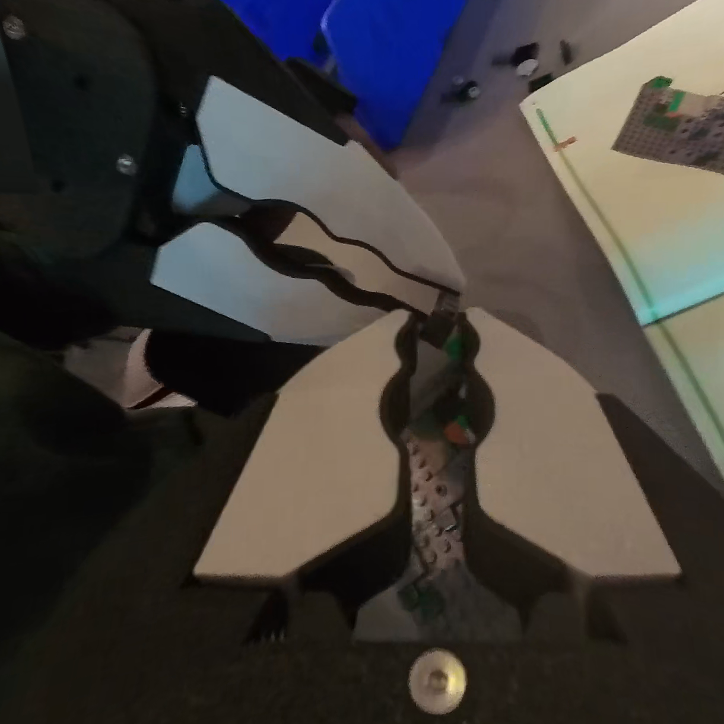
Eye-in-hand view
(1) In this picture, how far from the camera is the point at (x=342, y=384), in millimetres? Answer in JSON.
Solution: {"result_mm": 100}
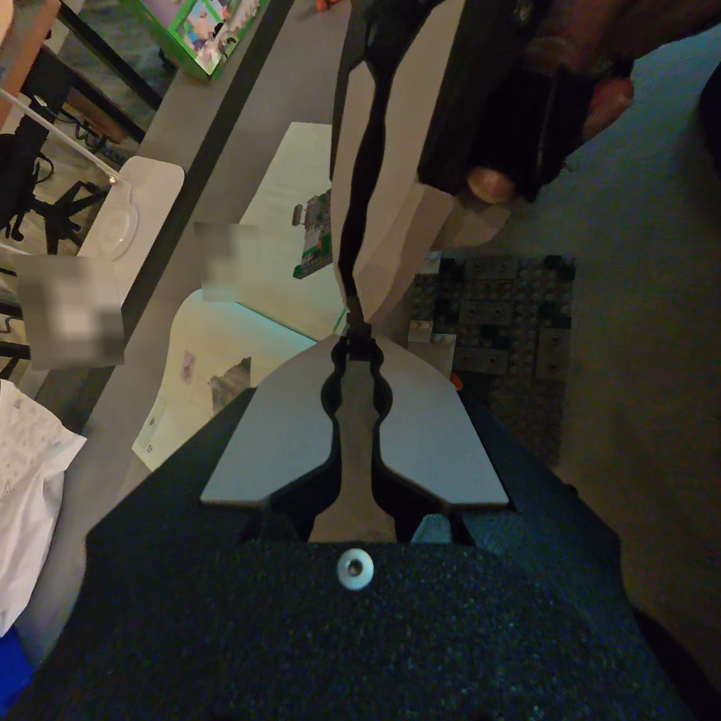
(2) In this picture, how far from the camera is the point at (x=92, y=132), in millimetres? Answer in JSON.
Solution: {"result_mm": 2129}
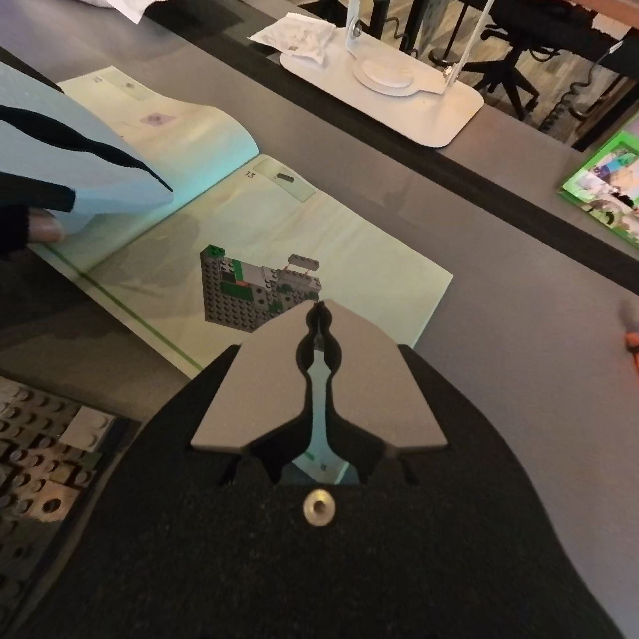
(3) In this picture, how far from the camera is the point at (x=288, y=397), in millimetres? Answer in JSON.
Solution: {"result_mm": 76}
